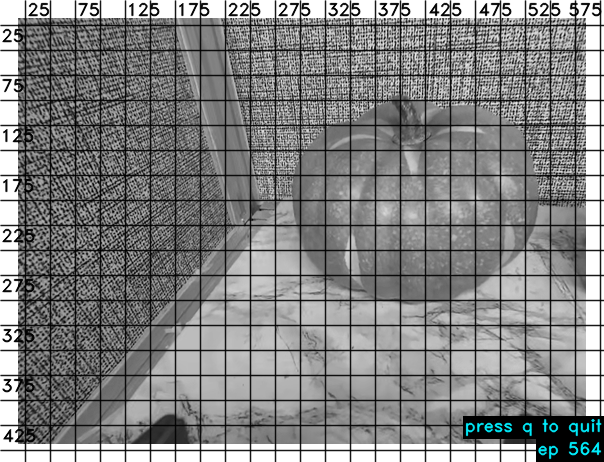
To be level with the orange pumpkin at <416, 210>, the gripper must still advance 0.156 meters.
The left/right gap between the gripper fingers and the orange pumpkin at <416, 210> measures 0.054 meters right.
